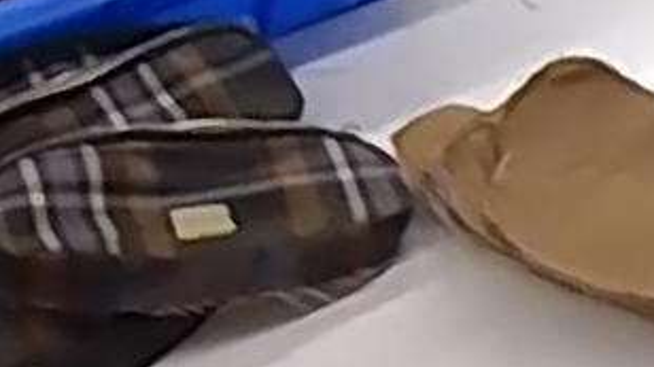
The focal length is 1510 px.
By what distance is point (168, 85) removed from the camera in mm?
677

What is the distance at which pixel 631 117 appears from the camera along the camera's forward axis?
0.64 metres

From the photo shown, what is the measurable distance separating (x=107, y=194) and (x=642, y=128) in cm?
22.4

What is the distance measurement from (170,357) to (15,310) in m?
0.06

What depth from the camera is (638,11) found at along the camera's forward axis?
0.78m

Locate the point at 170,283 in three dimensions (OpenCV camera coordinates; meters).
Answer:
(-0.061, 0.039, 0.596)

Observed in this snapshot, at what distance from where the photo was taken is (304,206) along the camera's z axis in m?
0.64

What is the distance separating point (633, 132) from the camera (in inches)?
24.98

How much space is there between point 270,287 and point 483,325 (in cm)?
8.7

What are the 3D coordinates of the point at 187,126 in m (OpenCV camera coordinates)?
(-0.059, -0.024, 0.650)

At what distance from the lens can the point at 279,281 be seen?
0.61 m

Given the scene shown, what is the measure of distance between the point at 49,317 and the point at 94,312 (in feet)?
0.06

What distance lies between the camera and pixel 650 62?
765 millimetres

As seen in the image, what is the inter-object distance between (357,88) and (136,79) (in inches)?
4.97

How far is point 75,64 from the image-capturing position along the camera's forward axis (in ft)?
2.24

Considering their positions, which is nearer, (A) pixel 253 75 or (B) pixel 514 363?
(B) pixel 514 363

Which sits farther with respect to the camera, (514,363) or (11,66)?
(11,66)

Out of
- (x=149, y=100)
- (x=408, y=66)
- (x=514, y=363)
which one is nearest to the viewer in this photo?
(x=514, y=363)

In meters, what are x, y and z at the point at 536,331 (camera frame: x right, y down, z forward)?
(0.083, 0.059, 0.599)

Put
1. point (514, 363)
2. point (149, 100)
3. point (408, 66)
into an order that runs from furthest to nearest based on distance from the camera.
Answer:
point (408, 66), point (149, 100), point (514, 363)

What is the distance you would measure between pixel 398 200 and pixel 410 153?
32 millimetres

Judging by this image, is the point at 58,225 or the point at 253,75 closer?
the point at 58,225

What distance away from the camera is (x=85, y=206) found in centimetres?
60.6
